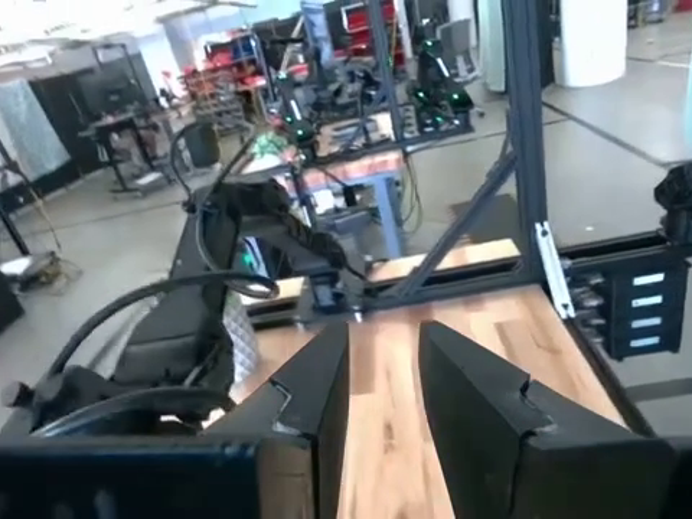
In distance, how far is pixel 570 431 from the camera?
0.059 metres

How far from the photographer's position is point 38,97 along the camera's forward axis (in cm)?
488.5

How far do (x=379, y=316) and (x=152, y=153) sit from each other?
222.92 inches

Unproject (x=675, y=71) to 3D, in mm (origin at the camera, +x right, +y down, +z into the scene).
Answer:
(3677, -2099, 5146)

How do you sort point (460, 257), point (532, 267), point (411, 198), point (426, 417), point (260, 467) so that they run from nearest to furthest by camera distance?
point (260, 467) < point (426, 417) < point (532, 267) < point (460, 257) < point (411, 198)

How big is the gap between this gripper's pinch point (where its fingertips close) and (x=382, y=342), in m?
0.647

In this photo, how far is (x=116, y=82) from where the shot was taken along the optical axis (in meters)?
5.399

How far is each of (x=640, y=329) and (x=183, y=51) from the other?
18.440 feet

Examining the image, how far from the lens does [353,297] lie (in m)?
0.831

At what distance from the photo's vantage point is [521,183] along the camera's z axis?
723 mm

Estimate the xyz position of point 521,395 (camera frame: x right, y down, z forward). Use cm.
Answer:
(2.6, 2.0, 7.0)

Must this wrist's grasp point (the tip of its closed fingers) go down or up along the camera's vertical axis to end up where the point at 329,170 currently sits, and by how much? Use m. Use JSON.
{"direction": "up", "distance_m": 0.378}

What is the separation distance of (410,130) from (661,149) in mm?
2511

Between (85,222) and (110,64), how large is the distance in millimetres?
1840

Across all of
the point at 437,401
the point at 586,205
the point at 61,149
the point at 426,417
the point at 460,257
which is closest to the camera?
the point at 437,401

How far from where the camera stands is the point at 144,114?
5534 mm

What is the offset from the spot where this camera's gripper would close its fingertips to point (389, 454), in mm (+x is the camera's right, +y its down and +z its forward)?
(41, 211, 438)

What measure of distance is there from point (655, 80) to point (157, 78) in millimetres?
5620

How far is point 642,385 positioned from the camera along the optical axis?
1.641 metres

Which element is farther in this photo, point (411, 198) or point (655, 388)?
point (411, 198)

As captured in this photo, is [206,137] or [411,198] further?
[206,137]

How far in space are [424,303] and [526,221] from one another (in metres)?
0.218

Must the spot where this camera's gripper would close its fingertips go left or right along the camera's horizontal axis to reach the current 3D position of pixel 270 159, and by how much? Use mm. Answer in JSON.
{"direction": "left", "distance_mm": 338}

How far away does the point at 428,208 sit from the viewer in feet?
10.965

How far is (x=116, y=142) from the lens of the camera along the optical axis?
224.03 inches

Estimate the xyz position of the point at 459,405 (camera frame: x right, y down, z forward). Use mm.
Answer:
(20, 25, 81)

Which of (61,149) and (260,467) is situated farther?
(61,149)
